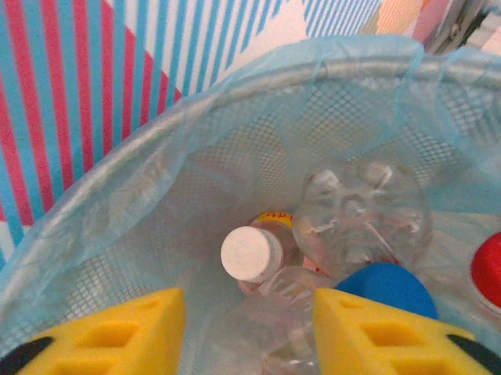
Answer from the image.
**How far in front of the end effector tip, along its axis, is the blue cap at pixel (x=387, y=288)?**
1.1 cm.

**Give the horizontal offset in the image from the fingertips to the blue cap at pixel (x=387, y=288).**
4.8 cm right.

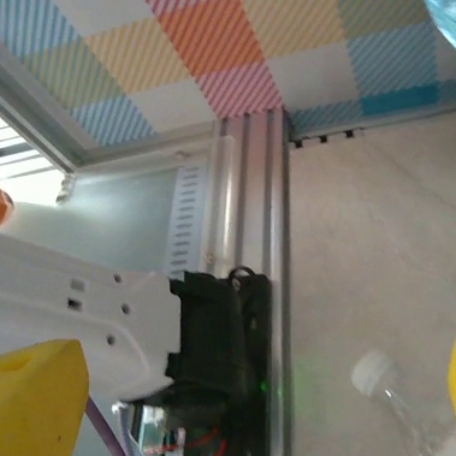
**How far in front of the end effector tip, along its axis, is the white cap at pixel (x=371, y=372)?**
16.9 cm.

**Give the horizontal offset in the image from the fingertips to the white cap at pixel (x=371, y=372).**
7.6 cm right.

